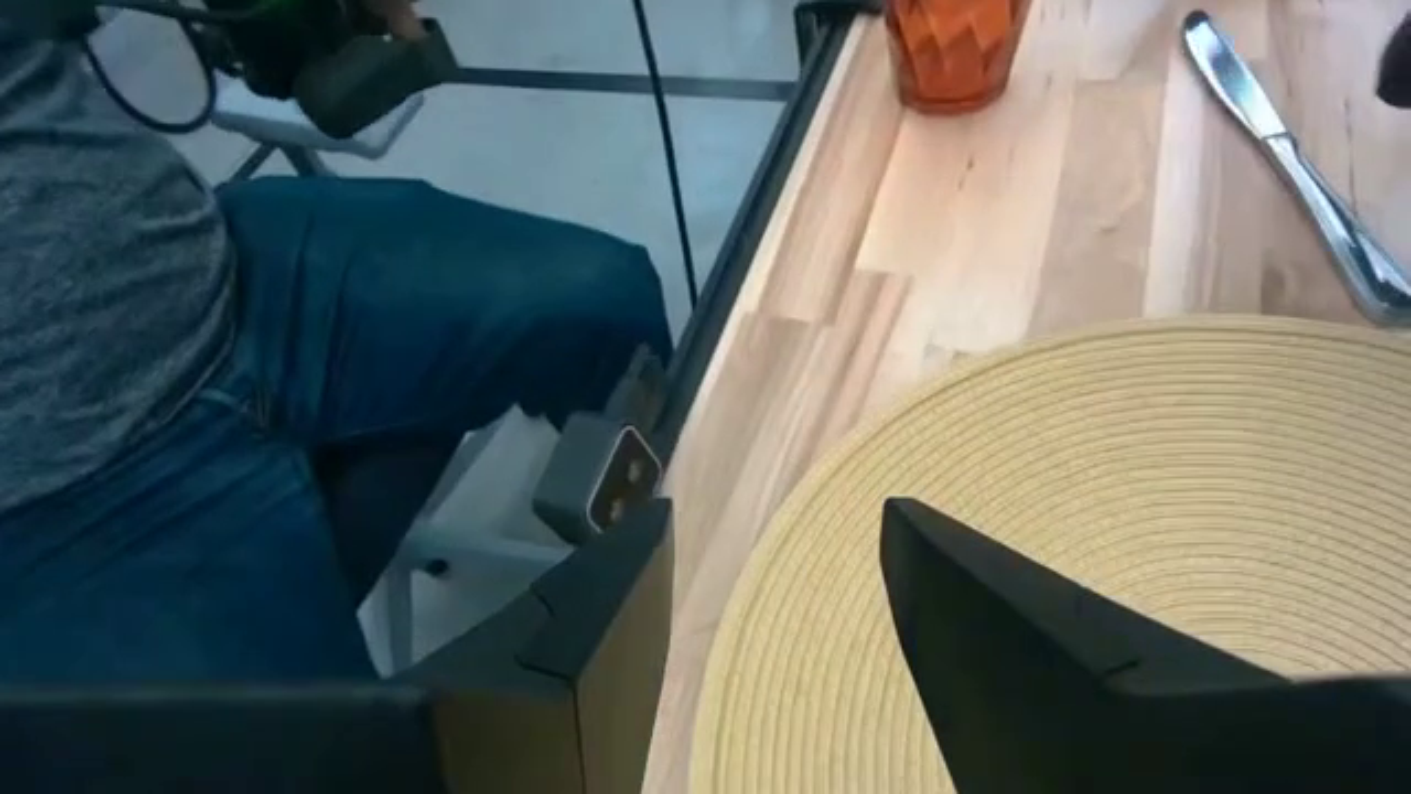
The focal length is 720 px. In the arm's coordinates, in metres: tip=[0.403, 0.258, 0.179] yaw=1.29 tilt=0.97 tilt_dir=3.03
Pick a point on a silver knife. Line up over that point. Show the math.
Silver knife: pixel (1374, 274)
Where the gripper would land: (855, 726)
Error right in the image ≈ 0.233 m
Error up in the image ≈ 0.166 m
Image right, in the arm's axes = (cos(yaw), sin(yaw)) = (cos(1.29), sin(1.29)) = (0.277, 0.961)
Image up, in the arm's axes = (-sin(yaw), cos(yaw)) = (-0.961, 0.277)
Move = error right × image right + error up × image up = 0.233 × (0.277, 0.961) + 0.166 × (-0.961, 0.277) = (-0.095, 0.270) m
Goal = tip + move = (0.403, 0.258) + (-0.095, 0.270) = (0.308, 0.528) m
Distance to move = √((-0.095)² + 0.270²) = 0.286 m
Lined up to begin with (within 0.02 m)? 0.286 ≥ 0.02, so no
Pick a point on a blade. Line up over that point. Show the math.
Blade: pixel (1231, 80)
Where the gripper would land: (855, 726)
Error right in the image ≈ 0.225 m
Error up in the image ≈ 0.299 m
Image right, in the arm's axes = (cos(yaw), sin(yaw)) = (cos(1.29), sin(1.29)) = (0.277, 0.961)
Image up, in the arm's axes = (-sin(yaw), cos(yaw)) = (-0.961, 0.277)
Move = error right × image right + error up × image up = 0.225 × (0.277, 0.961) + 0.299 × (-0.961, 0.277) = (-0.225, 0.299) m
Goal = tip + move = (0.403, 0.258) + (-0.225, 0.299) = (0.178, 0.557) m
Distance to move = √((-0.225)² + 0.299²) = 0.374 m
Lined up to begin with (within 0.02 m)? 0.374 ≥ 0.02, so no
